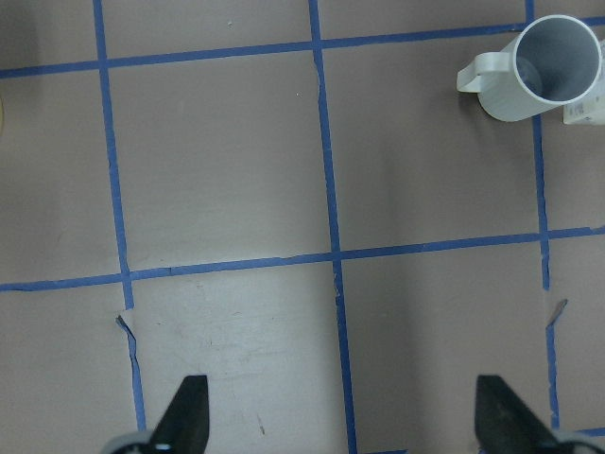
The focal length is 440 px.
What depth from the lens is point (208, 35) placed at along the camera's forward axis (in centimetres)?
48.9

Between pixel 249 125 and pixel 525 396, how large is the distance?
449mm

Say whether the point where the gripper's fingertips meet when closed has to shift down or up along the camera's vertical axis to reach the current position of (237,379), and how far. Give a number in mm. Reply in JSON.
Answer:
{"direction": "down", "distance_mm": 117}

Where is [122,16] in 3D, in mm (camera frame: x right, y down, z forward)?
(-203, -236, 486)

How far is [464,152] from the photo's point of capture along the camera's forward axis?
0.499m

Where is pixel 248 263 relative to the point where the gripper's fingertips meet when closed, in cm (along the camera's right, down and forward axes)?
(-7.7, -1.8, 33.9)

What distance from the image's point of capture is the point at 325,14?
19.27 inches

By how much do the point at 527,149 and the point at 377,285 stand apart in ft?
0.757

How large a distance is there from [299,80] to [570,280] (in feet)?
1.271

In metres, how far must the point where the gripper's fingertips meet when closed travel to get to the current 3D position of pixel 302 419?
0.386

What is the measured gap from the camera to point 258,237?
1.640ft

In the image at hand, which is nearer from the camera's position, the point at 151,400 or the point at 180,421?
the point at 180,421

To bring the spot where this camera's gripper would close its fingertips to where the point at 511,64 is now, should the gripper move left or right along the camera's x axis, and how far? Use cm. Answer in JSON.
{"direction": "right", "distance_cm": 17.8}

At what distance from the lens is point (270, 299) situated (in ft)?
1.650

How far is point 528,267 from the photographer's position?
50.6 cm

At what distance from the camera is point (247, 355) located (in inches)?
19.90

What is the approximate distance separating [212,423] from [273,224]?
0.792 feet

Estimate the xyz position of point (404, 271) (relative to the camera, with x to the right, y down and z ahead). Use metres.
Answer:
(0.114, 0.050, 0.504)

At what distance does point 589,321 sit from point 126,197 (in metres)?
0.553

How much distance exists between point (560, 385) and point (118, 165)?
569 mm

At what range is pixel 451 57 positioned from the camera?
0.494 m

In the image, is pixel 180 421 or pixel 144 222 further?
pixel 144 222

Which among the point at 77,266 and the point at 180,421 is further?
the point at 77,266

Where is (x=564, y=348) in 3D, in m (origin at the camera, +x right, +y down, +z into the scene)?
(0.303, 0.140, 0.511)

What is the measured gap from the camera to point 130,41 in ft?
1.600
